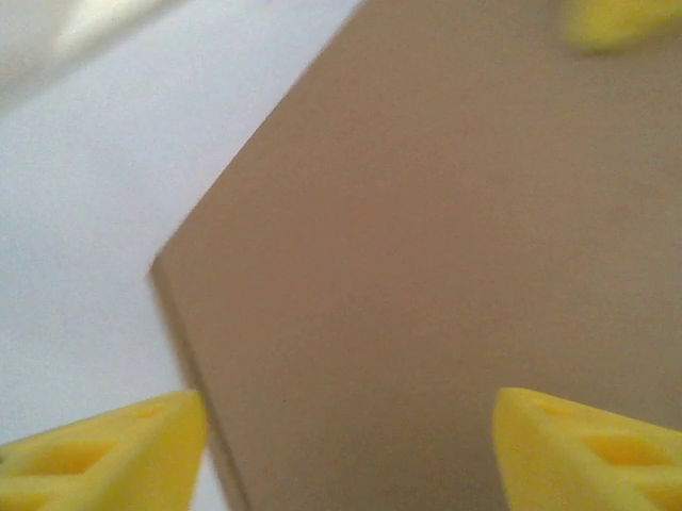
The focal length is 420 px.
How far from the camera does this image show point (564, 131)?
0.144 m

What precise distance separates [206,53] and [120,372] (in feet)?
0.941

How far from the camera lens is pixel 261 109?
34.9cm

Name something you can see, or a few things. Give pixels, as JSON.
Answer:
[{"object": "paper box", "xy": [426, 245]}]

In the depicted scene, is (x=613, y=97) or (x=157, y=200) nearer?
(x=613, y=97)

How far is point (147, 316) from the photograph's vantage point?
290 mm

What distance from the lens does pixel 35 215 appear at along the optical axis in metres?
0.340

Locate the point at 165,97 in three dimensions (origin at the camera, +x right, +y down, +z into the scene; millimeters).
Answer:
(-157, -140, 370)

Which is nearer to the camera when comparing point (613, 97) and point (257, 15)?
point (613, 97)

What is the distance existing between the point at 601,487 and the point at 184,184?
1.076 feet

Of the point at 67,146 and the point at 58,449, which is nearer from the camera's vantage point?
the point at 58,449

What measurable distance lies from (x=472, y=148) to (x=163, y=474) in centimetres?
14.3

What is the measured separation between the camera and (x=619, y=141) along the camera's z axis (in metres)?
0.134

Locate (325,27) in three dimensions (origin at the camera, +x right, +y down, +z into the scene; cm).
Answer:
(-1.5, -20.7, 37.7)

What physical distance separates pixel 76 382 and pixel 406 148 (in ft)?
0.867

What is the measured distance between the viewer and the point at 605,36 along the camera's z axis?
14.1 cm

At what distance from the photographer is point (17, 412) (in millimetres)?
276

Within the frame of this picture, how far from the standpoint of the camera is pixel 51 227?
33.2 cm
